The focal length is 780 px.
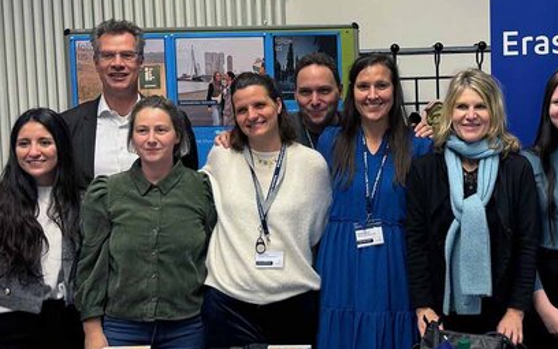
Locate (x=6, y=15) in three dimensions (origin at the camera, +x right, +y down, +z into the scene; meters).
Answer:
(-1.46, -0.85, 4.62)

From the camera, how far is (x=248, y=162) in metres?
2.84

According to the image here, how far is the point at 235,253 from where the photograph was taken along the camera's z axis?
274 centimetres

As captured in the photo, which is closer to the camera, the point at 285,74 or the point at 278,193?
the point at 278,193

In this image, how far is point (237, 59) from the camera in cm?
420

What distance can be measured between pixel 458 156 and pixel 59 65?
2693 millimetres

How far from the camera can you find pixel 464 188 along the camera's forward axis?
8.83ft

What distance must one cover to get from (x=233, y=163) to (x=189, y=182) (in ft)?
0.56

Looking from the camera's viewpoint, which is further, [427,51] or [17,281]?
[427,51]

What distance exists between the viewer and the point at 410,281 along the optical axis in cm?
272

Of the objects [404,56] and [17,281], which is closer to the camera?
[17,281]

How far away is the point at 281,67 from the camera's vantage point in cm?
417

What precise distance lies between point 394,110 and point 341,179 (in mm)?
326

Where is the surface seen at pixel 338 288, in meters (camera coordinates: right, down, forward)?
(0.21, 0.41, 2.79)

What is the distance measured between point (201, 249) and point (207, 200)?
18 cm

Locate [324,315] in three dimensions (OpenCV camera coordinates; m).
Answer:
(0.17, 0.51, 2.80)

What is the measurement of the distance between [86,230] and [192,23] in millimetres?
2020

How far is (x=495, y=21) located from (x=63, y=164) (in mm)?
1936

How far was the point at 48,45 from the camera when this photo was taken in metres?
4.60

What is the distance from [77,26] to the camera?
4560 millimetres

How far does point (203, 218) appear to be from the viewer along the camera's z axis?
2.77 meters
